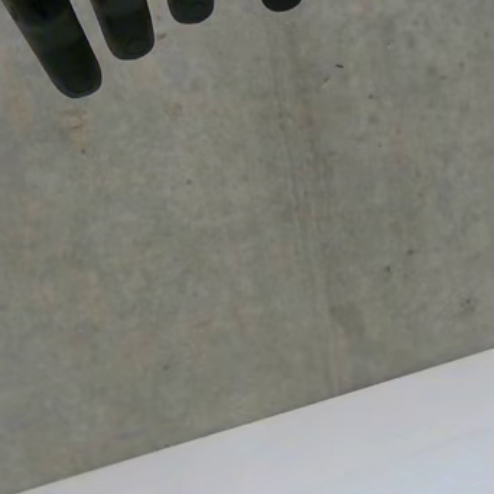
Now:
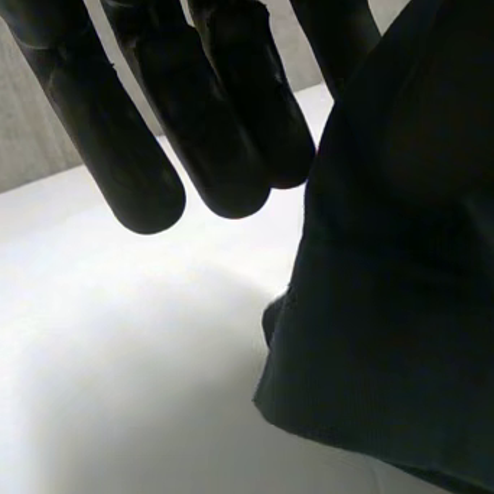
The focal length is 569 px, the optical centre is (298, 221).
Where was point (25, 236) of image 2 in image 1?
[337, 470]
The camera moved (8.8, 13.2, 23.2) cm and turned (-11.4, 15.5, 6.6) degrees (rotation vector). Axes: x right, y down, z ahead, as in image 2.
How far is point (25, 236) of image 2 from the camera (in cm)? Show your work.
In image 1: (337, 470)
Lens distortion: small
Without the rotation = (337, 470) rotated by (11.4, -15.5, -6.6) degrees = (205, 349)
Disparity in x = 205 - 25 = 180 px
Pixels from centre = 205 - 298 = -93 px
Depth = (focal length * move right - pixels from centre * move ahead) / disparity = (569 * 8.8 - (-93) * 23.2) / 180 = (5007.2 - (-2157.6)) / 180 = 7164.8 / 180 = 39.8 cm
